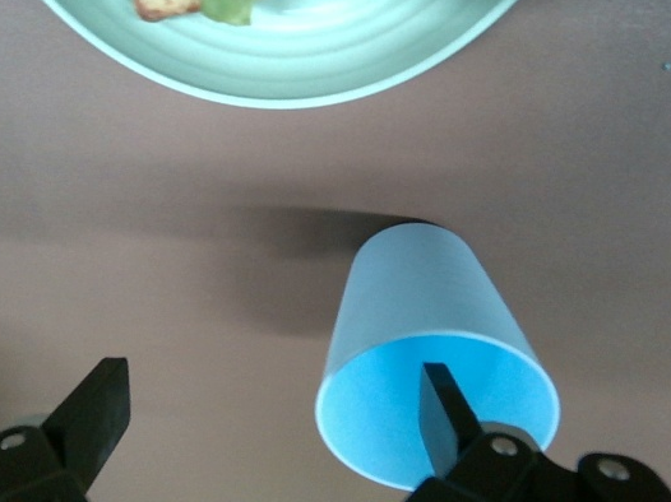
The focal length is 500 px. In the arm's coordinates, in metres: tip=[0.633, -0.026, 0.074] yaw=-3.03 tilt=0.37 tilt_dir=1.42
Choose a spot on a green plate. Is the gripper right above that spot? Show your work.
Green plate: pixel (332, 46)
Where the gripper would land: (300, 260)
Error right in the picture ≈ 0.015 m
Error up in the picture ≈ 0.100 m
Picture right, in the arm's axes = (cos(yaw), sin(yaw)) = (cos(-3.03), sin(-3.03)) = (-0.994, -0.111)
Picture up, in the arm's axes = (-sin(yaw), cos(yaw)) = (0.111, -0.994)
Move = error right × picture right + error up × picture up = 0.015 × (-0.994, -0.111) + 0.100 × (0.111, -0.994) = (-0.004, -0.101) m
New position = tip + move = (0.633, -0.026) + (-0.004, -0.101) = (0.629, -0.127) m
Length of the move = √((-0.004)² + (-0.101)²) = 0.101 m
Lined up (within 0.02 m)? 0.101 ≥ 0.02, so no
